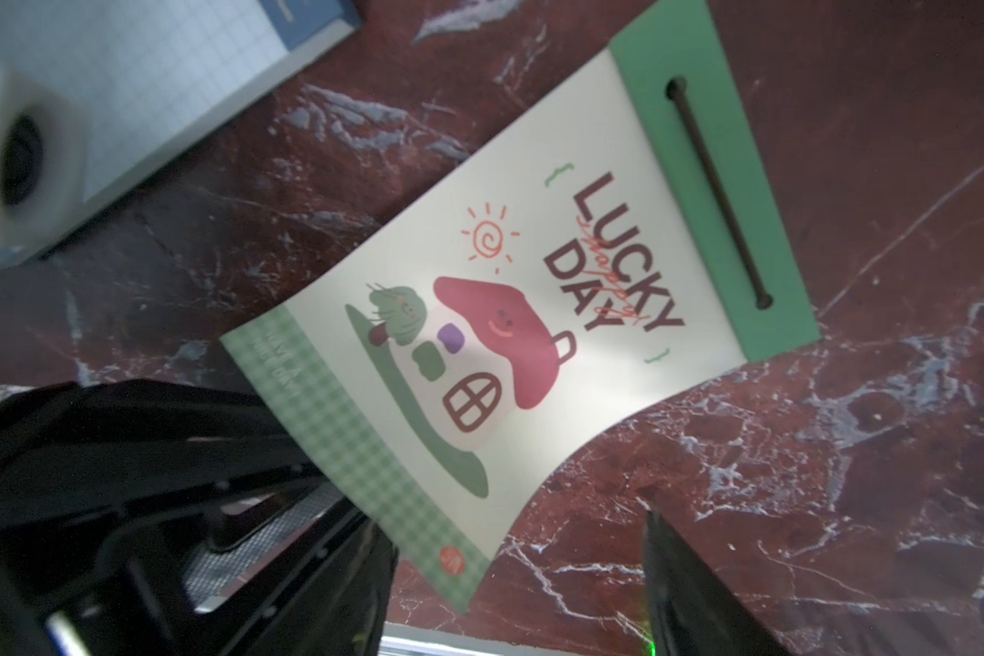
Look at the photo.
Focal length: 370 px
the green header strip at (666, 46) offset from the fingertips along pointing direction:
4 cm
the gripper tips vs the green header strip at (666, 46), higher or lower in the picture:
lower
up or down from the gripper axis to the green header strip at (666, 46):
up
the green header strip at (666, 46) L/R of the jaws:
right
